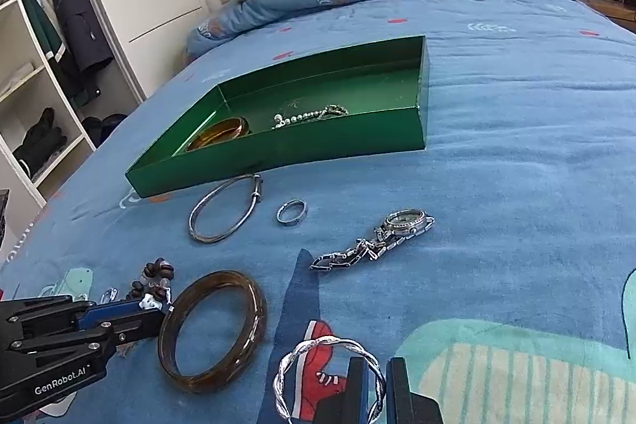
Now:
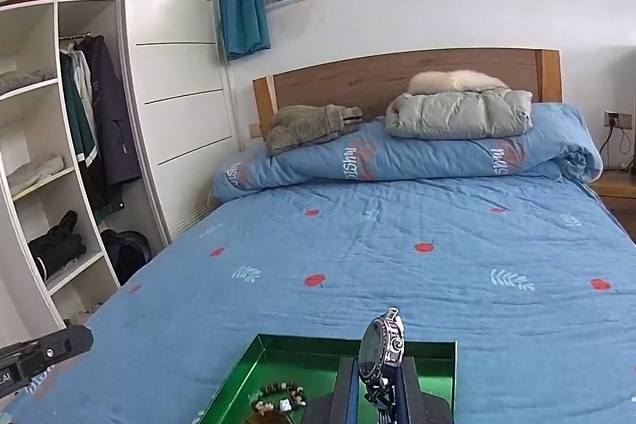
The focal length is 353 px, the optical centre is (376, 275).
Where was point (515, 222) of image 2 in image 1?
[495, 5]
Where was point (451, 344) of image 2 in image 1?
[419, 40]
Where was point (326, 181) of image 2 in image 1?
[299, 12]
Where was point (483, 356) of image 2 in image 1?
[460, 58]
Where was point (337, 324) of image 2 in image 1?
hidden
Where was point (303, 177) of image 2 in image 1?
[275, 13]
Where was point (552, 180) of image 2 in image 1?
out of view
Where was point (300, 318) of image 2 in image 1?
hidden
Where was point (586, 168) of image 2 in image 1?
out of view
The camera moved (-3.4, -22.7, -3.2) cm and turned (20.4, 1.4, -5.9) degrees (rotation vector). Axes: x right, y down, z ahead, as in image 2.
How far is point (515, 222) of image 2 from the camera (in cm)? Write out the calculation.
Match in image 1: (495, 5)
Lens distortion: too large to triangulate
Depth by eye ≈ 86.8 cm
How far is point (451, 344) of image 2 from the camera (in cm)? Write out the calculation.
Match in image 1: (419, 40)
Lens distortion: too large to triangulate
Depth by eye ≈ 45.4 cm
